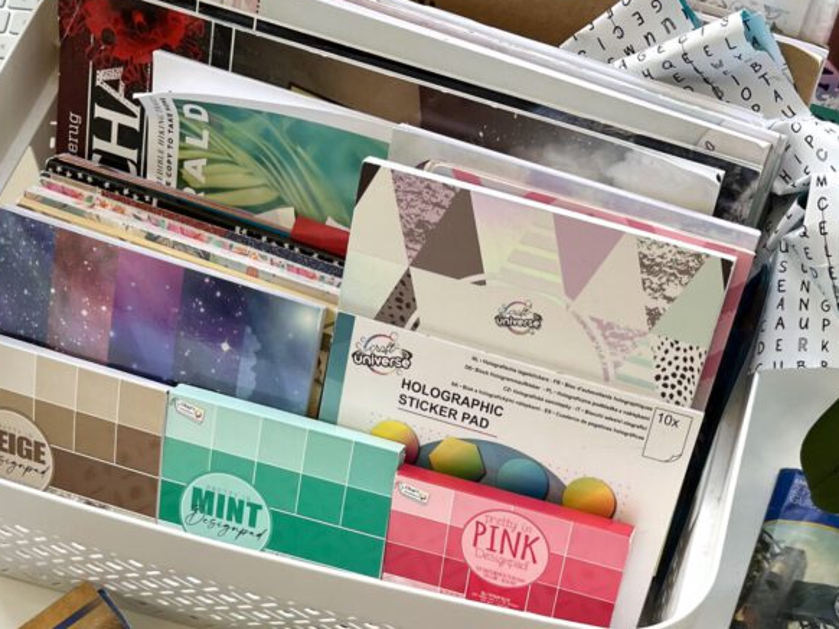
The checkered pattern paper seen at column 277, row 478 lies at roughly 98 cm from the camera.
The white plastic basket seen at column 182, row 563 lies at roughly 96 cm from the camera.
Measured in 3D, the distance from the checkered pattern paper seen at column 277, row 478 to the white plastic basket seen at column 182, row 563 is 6 cm.
